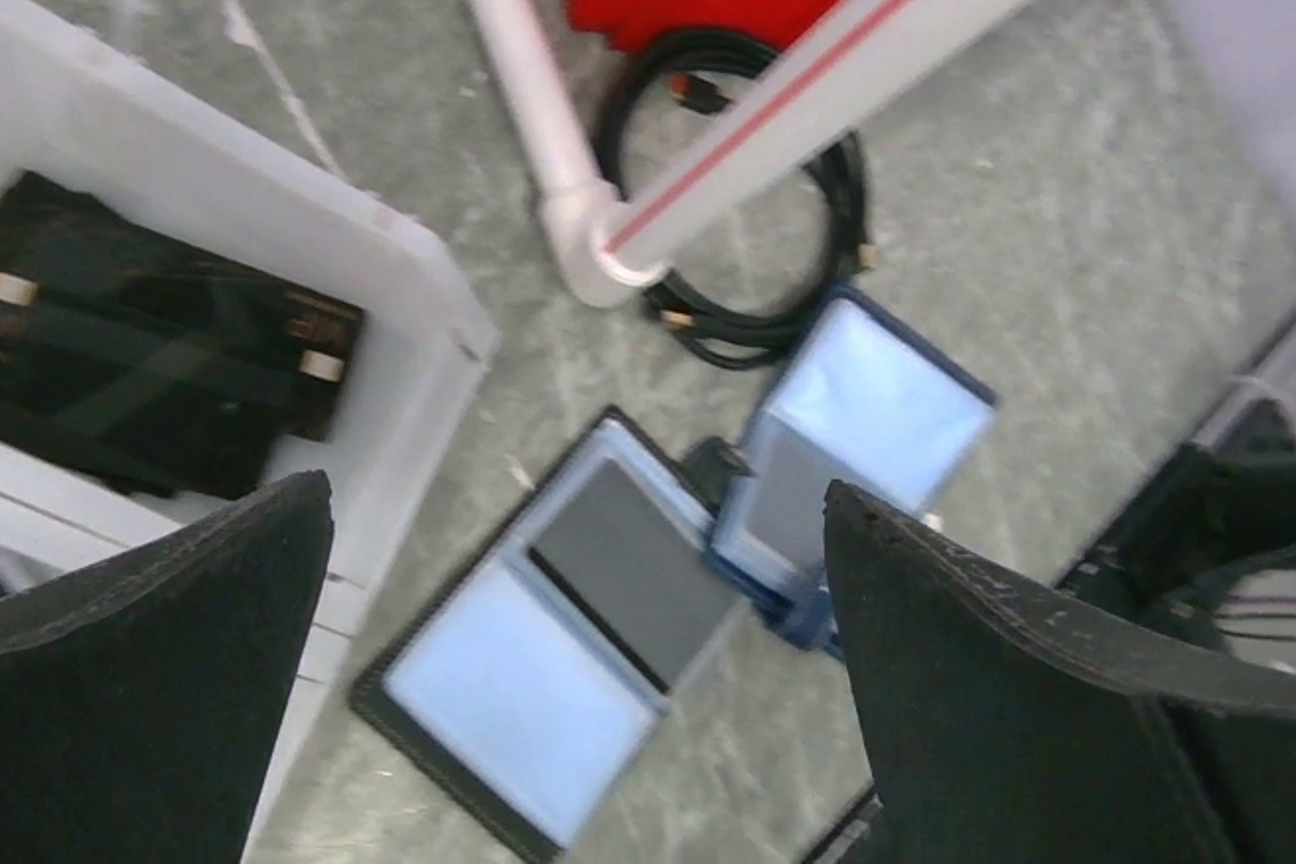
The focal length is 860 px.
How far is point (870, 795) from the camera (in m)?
0.390
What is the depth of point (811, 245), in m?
0.431
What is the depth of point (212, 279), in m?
0.302
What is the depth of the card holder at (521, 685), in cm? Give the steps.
Real size ≈ 15.1 cm
Edge pixels: (440, 786), (701, 503)
Size in pixels = sqrt((701 - 440)^2 + (786 - 503)^2) = 385 px
Distance from the camera = focal length * real size / size in pixels = 860 * 15.1 / 385 = 33.7 cm
